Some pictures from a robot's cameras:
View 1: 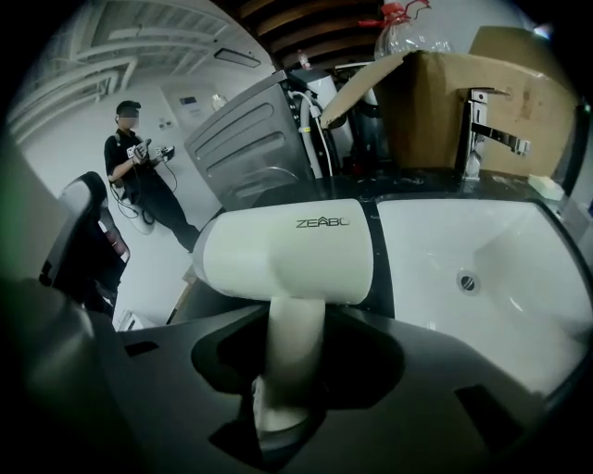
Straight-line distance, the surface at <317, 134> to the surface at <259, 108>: 197mm.
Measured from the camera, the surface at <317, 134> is 383mm away.
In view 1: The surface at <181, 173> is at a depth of 1445mm.
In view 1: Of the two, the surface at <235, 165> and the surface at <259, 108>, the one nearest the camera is the surface at <259, 108>.
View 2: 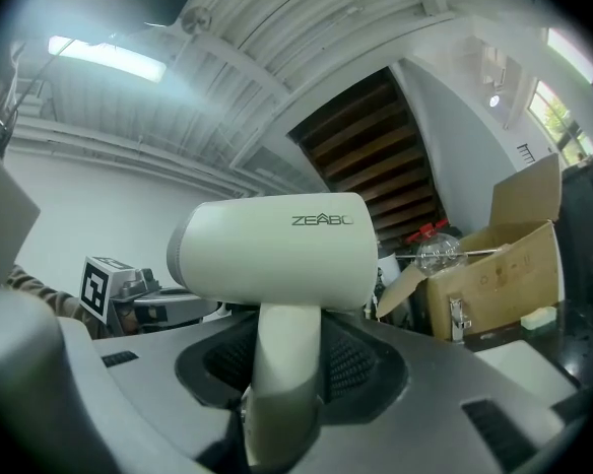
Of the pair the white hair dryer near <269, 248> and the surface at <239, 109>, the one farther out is the surface at <239, 109>.
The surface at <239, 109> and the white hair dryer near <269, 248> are 1935mm apart.
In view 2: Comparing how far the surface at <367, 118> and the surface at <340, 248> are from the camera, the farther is the surface at <367, 118>.
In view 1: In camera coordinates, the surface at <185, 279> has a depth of 1426mm.
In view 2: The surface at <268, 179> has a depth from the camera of 2226mm.
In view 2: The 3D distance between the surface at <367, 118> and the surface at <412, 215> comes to 1478mm.
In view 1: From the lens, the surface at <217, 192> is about 624mm away.
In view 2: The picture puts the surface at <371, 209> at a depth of 2169mm.
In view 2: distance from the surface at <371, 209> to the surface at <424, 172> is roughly 890mm
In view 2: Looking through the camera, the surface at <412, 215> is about 1961mm away.
